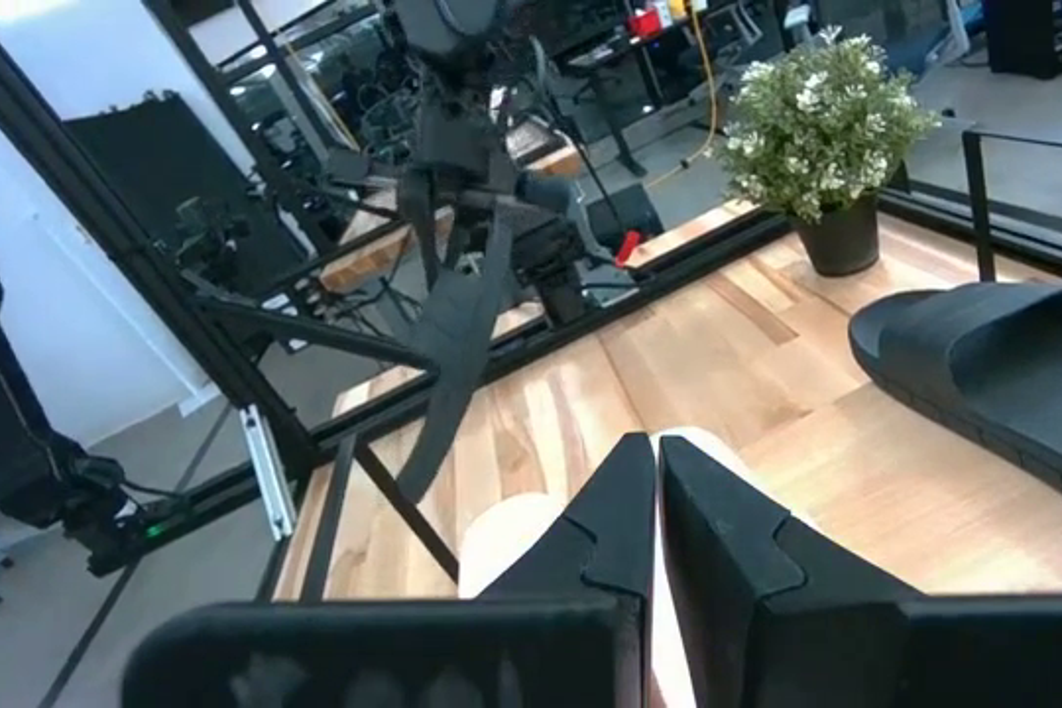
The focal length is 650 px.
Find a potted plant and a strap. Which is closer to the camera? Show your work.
Potted plant: at (832, 120), depth ≈ 54.2 cm
Strap: at (919, 341), depth ≈ 38.3 cm
Compare the depths: 38.3 < 54.2
Closer to the camera: strap
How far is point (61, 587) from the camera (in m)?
2.772
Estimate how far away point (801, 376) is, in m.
0.549
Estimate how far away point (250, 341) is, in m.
0.743
